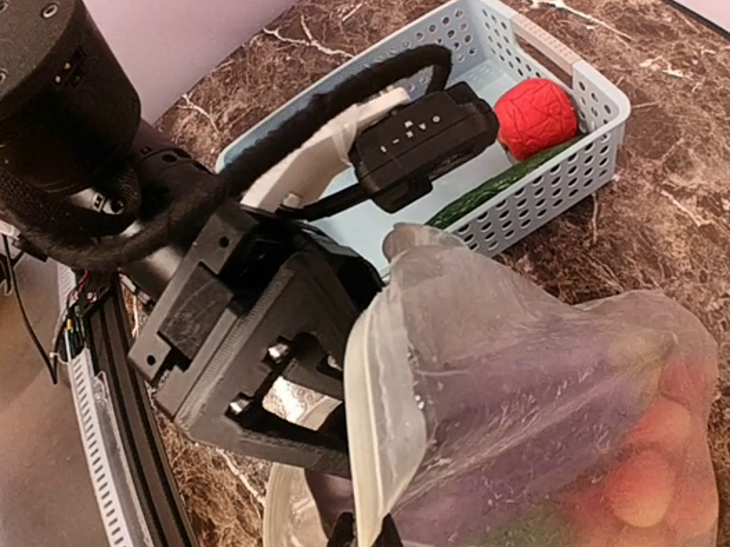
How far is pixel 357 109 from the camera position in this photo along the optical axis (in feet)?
0.513

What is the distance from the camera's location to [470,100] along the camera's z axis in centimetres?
15.2

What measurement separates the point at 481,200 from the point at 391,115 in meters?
0.199

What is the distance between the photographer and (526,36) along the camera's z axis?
341mm

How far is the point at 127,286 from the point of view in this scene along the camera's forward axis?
53.7cm

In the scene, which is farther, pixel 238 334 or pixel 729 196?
pixel 729 196

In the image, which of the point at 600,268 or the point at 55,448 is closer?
the point at 600,268

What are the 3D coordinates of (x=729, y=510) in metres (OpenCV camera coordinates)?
(0.239, 0.152, 0.218)

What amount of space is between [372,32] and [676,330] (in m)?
0.476

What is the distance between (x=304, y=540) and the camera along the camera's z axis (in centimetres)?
32.5

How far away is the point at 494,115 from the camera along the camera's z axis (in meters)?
0.151

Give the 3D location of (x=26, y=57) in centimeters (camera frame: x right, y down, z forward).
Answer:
(-9.3, -6.1, 9.9)

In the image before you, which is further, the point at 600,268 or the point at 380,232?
the point at 380,232

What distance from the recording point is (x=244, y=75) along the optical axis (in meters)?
0.619

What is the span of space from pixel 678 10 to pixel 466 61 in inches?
9.81

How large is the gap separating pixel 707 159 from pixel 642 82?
10.1cm

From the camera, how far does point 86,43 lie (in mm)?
112
